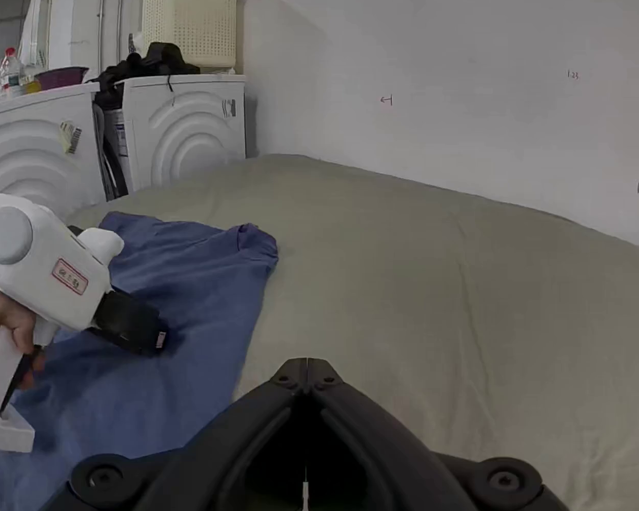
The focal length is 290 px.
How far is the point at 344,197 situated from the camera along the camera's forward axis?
737 millimetres

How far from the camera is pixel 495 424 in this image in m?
0.211

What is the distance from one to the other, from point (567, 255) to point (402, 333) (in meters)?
0.509

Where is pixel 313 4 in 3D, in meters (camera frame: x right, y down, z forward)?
(-0.018, -1.007, 0.885)

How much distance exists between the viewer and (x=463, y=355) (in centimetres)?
28.7

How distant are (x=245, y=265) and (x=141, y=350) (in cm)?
18.6

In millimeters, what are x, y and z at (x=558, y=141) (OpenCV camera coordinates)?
(782, -351, 689)

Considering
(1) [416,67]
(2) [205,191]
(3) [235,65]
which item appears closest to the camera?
(2) [205,191]

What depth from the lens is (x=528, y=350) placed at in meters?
0.284

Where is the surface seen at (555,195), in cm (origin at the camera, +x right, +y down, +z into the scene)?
(80.0, -18.5, 76.4)

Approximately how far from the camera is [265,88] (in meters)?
1.176

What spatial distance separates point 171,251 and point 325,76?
95.5 cm

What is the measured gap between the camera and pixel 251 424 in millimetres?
68

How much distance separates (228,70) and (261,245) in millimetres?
1099

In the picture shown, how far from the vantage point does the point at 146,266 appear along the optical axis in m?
0.394

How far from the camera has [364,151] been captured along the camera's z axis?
3.528 ft

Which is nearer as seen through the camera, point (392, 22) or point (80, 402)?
point (80, 402)

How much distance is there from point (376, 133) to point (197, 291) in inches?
36.04

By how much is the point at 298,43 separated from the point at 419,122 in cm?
61.4

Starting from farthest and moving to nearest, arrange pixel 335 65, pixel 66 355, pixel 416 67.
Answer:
pixel 335 65, pixel 416 67, pixel 66 355

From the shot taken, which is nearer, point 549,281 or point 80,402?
point 80,402

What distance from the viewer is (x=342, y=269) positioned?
0.433m

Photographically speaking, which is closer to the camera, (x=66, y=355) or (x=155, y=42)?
(x=66, y=355)
